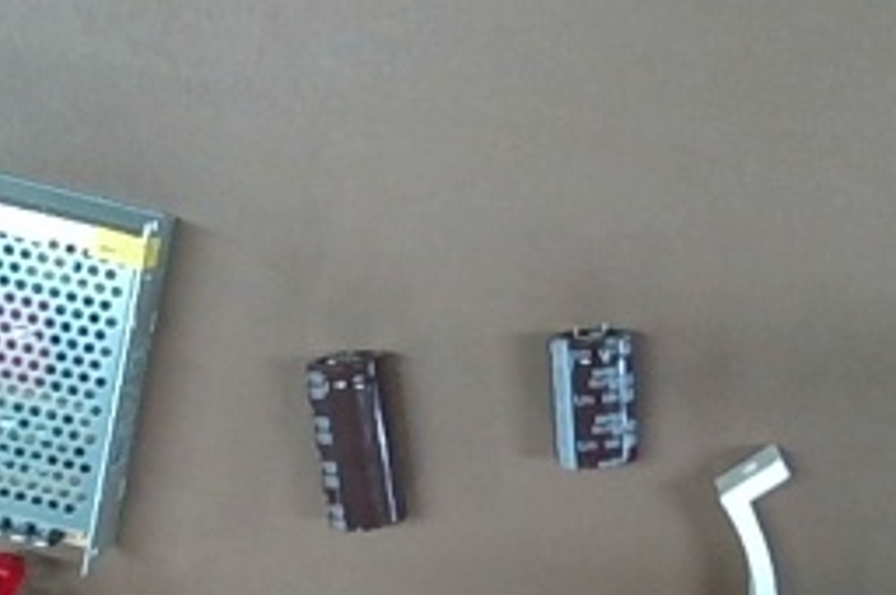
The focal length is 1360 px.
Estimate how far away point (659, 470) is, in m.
0.51
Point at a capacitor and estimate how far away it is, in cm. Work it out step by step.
Location: (351, 425)
Opposite edges: (346, 351), (363, 528)
Size in pixels = √((363 - 346)² + (528 - 351)²) = 178 px
Actual size ≈ 6.4 cm
Distance from the camera = focal length · actual size / size in pixels = 1360 · 6.4 / 178 = 48.9 cm
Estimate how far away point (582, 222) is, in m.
0.49
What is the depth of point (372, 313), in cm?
49.9
